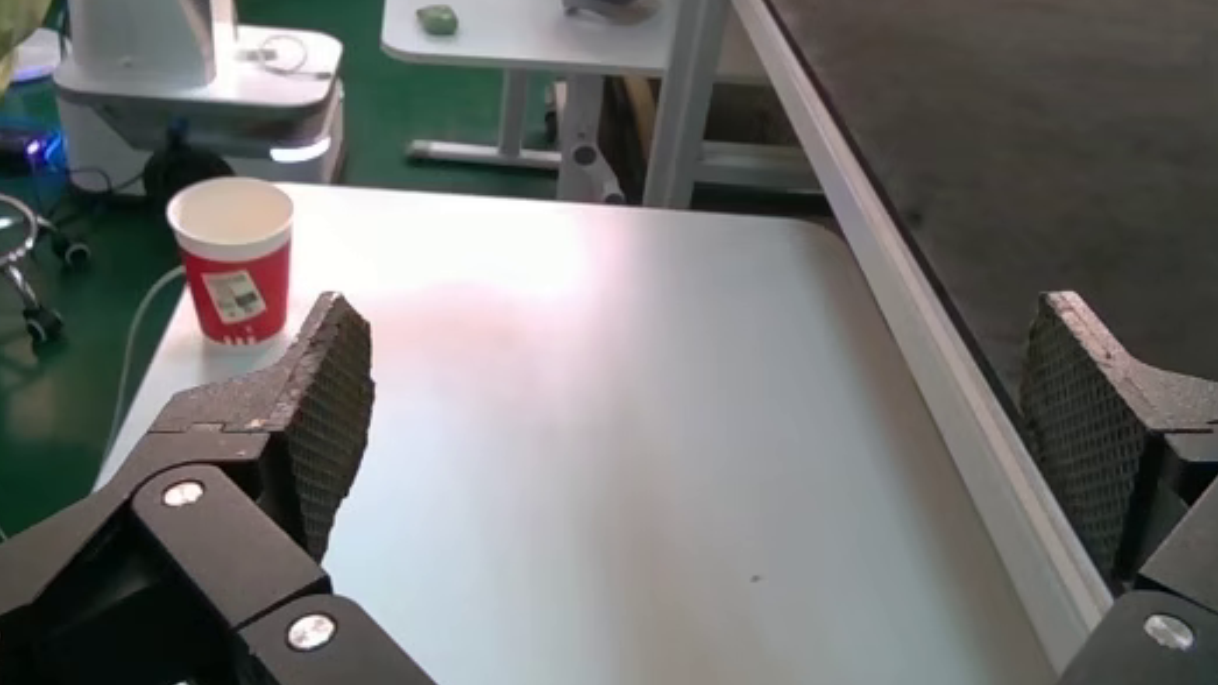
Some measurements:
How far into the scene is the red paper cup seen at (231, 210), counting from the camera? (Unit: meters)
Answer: About 0.729 meters
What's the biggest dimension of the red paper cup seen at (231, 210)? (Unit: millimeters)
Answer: About 122 millimeters
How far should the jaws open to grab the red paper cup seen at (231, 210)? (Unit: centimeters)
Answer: About 6.9 centimeters
